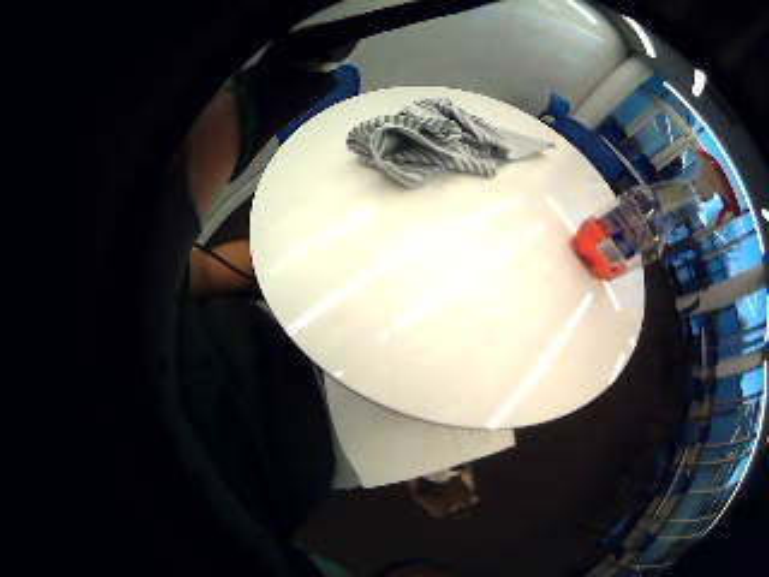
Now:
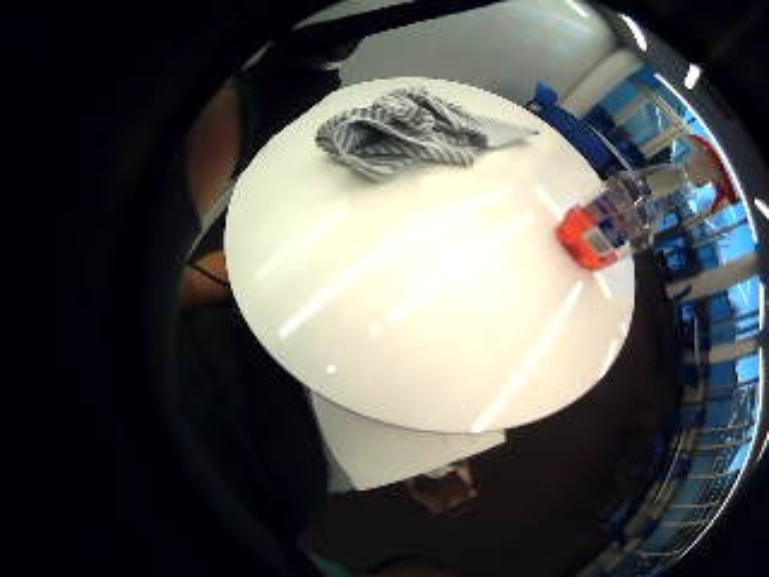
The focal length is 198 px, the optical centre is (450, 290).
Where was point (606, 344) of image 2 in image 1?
[615, 353]
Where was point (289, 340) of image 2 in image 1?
[314, 328]
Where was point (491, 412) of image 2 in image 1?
[503, 410]
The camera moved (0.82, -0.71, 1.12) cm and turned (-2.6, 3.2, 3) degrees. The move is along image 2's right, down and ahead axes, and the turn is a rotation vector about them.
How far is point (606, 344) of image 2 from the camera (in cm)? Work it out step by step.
In image 1: (615, 353)
Lens distortion: too large to triangulate
Depth ~ 21.5 cm
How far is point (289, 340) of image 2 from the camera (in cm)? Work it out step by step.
In image 1: (314, 328)
Lens distortion: too large to triangulate
Depth ~ 10.8 cm
